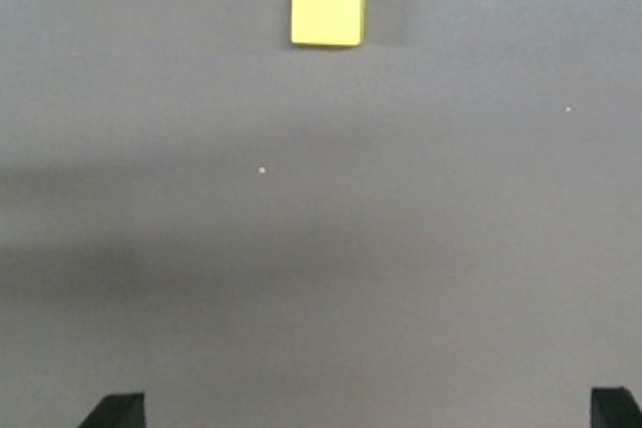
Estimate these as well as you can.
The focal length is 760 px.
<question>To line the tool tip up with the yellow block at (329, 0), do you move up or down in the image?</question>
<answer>Up.</answer>
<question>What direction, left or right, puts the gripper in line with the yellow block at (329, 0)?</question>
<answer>Left.</answer>
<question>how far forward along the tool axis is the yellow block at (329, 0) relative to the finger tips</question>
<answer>Roughly 37.8 cm.</answer>
